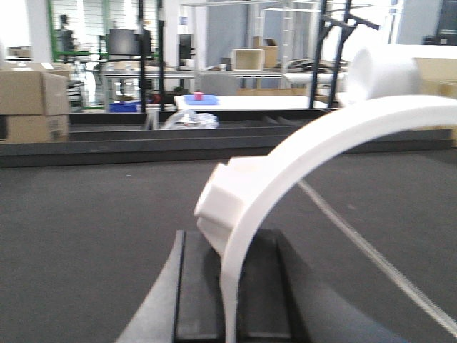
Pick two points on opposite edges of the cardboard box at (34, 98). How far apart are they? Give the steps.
True size: about 11.7 cm
Endpoints: (34, 71), (34, 114)
Size in the image = 114 - 71 = 43 px
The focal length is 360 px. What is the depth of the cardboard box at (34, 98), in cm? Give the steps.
Depth = focal length * true size / size in the image = 360 * 11.7 / 43 = 98.0 cm
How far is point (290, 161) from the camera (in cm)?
8.6
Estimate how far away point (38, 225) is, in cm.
77.0
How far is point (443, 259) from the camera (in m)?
0.687
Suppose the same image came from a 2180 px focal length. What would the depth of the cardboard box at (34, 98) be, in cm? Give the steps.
Depth = focal length * true size / size in the image = 2180 * 11.7 / 43 = 593.2 cm
